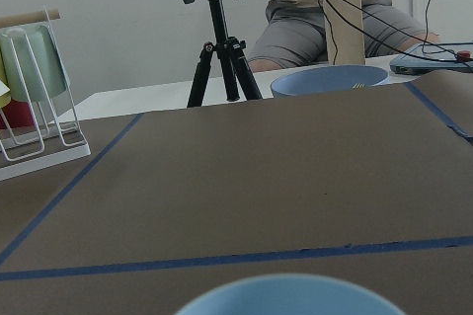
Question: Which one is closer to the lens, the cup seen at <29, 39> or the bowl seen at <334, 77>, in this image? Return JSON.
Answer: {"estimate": "cup"}

